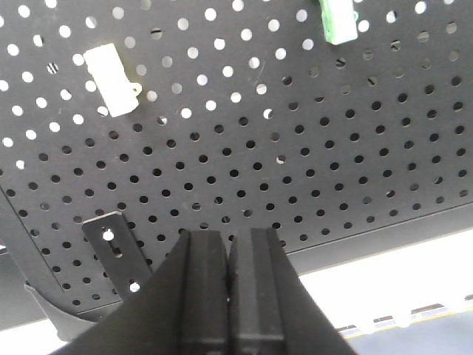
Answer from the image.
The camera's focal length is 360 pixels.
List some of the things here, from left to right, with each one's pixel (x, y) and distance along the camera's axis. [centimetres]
- white plastic clip: [103, 62]; 19.3 cm
- black metal bracket: [113, 243]; 25.0 cm
- black metal bracket: [197, 302]; 7.7 cm
- black perforated metal panel: [245, 117]; 22.0 cm
- green plastic clip: [338, 17]; 18.5 cm

